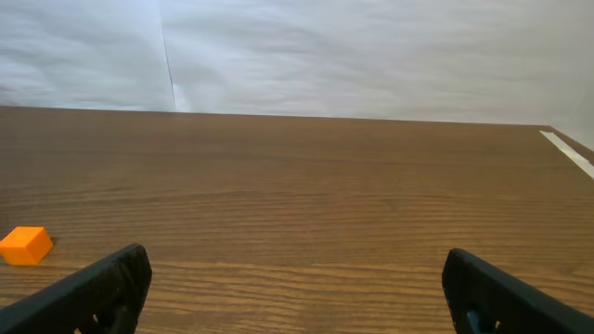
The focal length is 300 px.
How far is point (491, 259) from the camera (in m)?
0.330
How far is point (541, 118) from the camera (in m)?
0.652
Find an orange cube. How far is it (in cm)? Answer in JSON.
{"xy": [25, 245], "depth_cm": 28.7}
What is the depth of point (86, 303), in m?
0.071
